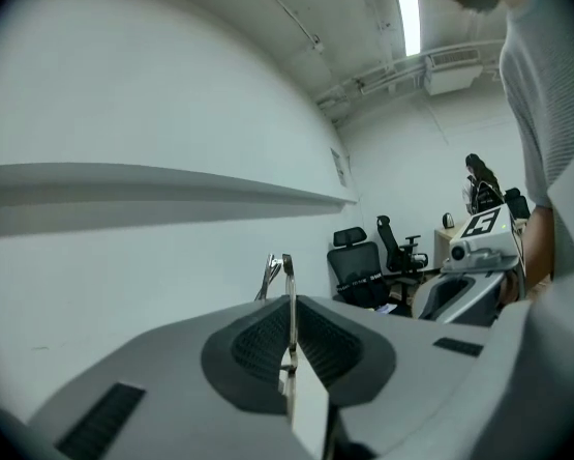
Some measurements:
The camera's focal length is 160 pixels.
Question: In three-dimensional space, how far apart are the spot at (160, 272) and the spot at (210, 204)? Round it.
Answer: About 36 centimetres

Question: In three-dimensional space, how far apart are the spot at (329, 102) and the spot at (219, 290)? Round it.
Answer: About 279 centimetres

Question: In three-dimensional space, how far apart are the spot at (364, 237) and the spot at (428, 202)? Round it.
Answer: About 148 centimetres

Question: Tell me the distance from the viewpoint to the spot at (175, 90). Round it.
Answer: About 41 centimetres

